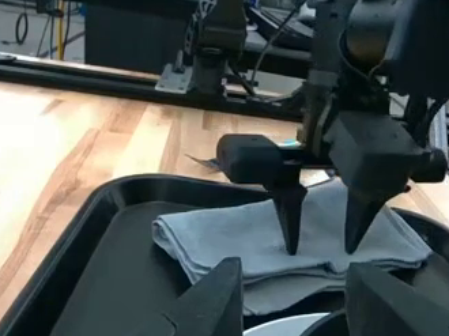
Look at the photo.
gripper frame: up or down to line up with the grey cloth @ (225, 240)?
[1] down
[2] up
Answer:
1
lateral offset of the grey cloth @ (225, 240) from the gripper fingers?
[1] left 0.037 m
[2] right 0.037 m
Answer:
1
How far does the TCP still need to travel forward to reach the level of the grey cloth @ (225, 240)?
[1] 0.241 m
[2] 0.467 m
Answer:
1
